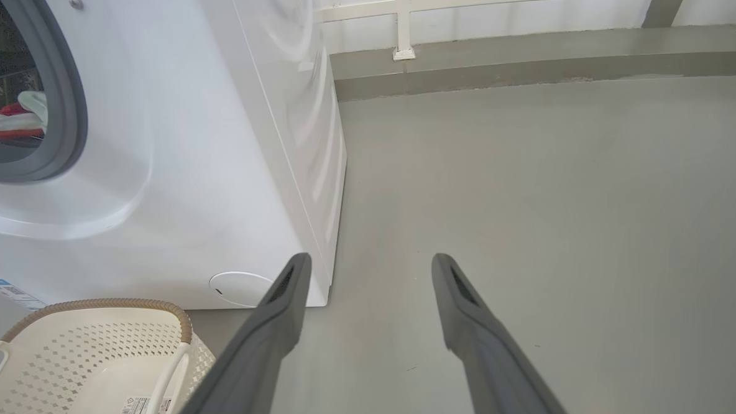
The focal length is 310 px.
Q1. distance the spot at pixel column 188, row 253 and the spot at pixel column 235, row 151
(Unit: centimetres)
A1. 19.6

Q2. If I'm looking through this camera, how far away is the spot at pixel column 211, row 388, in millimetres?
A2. 58

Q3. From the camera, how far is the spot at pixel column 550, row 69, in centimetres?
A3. 102.3

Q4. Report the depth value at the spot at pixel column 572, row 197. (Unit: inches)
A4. 26.2

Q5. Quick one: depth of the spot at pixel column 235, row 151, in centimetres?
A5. 28.7

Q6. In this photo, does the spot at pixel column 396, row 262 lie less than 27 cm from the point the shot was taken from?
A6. no

